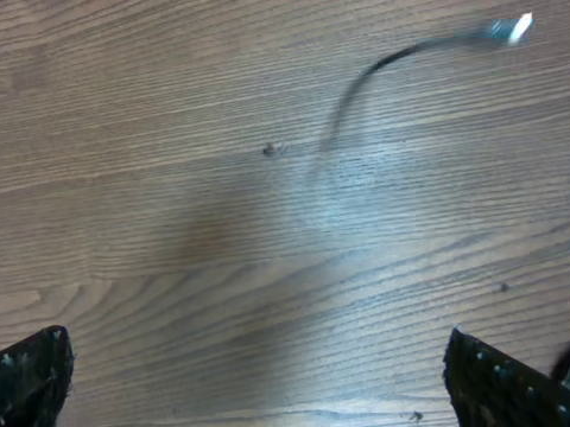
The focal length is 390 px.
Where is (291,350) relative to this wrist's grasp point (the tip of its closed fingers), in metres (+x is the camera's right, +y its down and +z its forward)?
(0.011, 0.078, 0.219)

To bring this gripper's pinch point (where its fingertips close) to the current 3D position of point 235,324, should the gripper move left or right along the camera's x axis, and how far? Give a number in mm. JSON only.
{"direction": "left", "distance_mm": 35}

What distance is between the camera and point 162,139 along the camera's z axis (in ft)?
1.040

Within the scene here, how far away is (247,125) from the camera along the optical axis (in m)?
0.317

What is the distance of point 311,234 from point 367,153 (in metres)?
0.079

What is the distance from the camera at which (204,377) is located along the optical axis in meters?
0.314

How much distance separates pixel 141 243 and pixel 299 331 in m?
0.149

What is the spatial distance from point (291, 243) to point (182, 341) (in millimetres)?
121

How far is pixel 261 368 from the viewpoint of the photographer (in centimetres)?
31.4

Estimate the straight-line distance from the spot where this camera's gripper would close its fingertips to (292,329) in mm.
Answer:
227

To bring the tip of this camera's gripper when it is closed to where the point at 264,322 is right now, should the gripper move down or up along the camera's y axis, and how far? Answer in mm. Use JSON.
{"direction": "down", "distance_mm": 55}

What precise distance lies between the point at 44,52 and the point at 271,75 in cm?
19.7

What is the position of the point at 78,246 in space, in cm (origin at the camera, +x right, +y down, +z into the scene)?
(-17.4, 2.8, 31.6)

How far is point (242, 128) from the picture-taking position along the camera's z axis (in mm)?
317

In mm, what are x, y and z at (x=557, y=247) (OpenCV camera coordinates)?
(215, 27, 313)

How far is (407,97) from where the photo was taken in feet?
1.037

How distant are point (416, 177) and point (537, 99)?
0.374 feet

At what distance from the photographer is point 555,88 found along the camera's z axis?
315 millimetres

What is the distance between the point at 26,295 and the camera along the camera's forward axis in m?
0.316

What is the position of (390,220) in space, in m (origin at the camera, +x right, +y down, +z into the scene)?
(0.084, 0.005, 0.315)

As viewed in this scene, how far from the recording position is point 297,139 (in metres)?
0.316

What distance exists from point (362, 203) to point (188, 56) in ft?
0.620
